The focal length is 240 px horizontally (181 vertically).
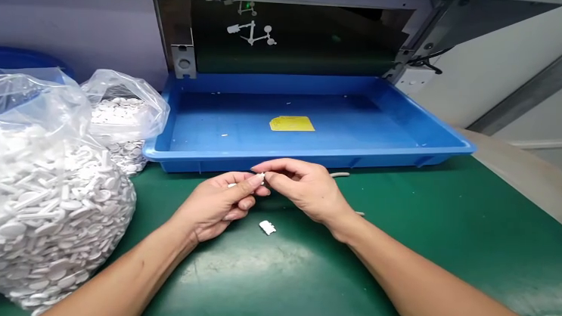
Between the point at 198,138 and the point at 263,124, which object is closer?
the point at 198,138

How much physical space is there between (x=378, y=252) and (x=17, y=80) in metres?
0.418

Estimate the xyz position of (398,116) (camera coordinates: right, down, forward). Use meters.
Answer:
(0.286, -0.139, 0.632)

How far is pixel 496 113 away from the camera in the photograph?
3.416 feet

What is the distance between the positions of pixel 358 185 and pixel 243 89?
42.5cm

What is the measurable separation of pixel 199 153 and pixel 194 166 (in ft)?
0.128

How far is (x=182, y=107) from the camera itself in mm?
527

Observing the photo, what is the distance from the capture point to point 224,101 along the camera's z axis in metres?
0.579

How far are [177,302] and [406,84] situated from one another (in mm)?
742

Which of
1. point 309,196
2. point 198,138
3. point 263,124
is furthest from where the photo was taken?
point 263,124

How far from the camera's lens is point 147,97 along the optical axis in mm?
316

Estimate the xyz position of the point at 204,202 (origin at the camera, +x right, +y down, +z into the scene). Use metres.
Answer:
(-0.091, 0.069, 0.279)

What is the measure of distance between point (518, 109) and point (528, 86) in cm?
15.0

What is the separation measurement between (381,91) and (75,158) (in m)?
0.708

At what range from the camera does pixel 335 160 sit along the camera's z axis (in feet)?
1.492

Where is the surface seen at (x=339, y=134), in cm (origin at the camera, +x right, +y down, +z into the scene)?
(12.5, -7.0, 54.7)

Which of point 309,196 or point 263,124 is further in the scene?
point 263,124

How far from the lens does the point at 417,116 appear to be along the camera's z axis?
1.876 ft

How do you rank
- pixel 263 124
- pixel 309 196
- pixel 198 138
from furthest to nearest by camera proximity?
pixel 263 124 > pixel 198 138 > pixel 309 196

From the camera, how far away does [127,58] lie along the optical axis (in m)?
0.448

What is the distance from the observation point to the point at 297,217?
37.2cm

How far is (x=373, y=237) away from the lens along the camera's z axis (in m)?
0.295
